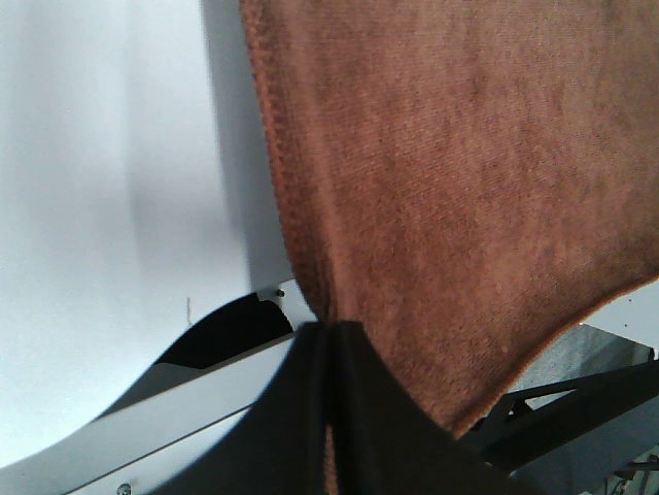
Estimate the camera's range to the towel @ column 442, row 186.
Answer:
Approximately 7.4 inches.
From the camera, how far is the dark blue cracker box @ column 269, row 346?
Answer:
I can't tell, because I don't see any dark blue cracker box.
Roughly how far is the spot at pixel column 428, row 246 from the spot at pixel column 466, row 67 in the actual scene?
Answer:
roughly 2.8 inches
I want to know how far the spot at pixel column 463, row 480 is from the camera.
Answer:
Estimated at 2.4 inches.
